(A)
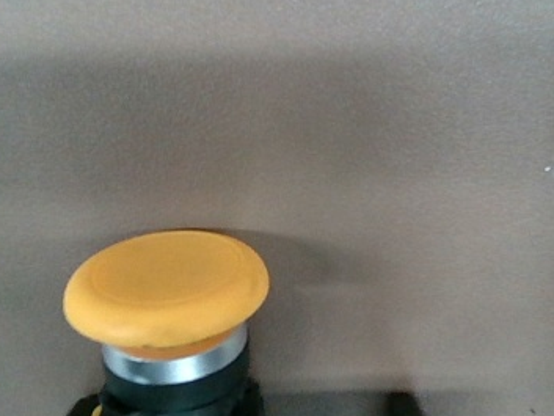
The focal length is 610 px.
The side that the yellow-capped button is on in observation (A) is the left.
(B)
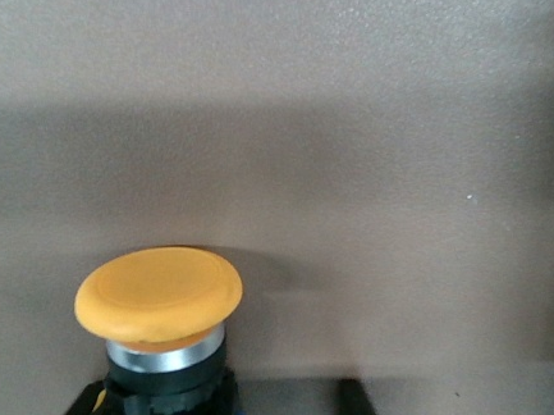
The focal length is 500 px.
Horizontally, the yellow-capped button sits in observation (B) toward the left.
